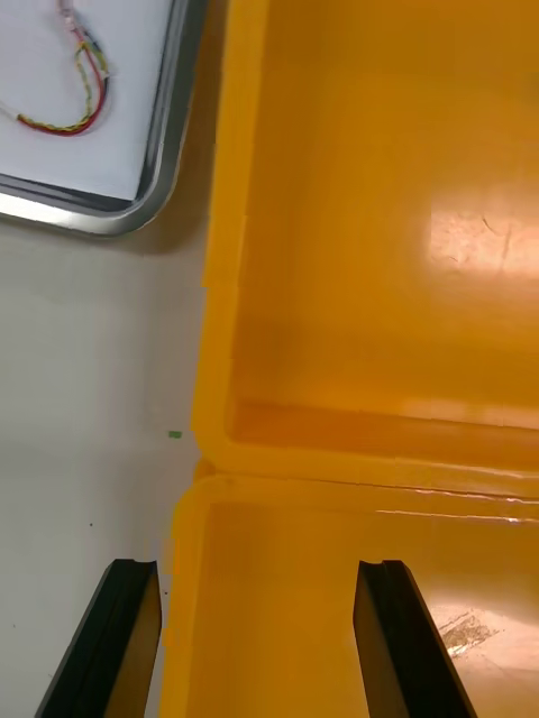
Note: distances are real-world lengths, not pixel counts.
Please determine how far apart the point at (394,163) and the point at (374,56) are.
Answer: Best guess: 60 millimeters.
How much distance separates the camera from the point at (502,470)?
Answer: Close to 222 millimeters.
which one closer to camera, the point at (374,56) or the point at (213,624)?
Answer: It's the point at (374,56).
Give me the range from the camera to the point at (381,348).
Answer: 273 millimeters, roughly.
What's the distance from my viewpoint to the point at (480,677)?
Answer: Depth: 310 millimeters.
Let me know the depth of the point at (394,163).
Answer: That's 258 millimeters.
Looking at this photo, what's the depth of the point at (257,331)?
Answer: About 268 millimeters from the camera.
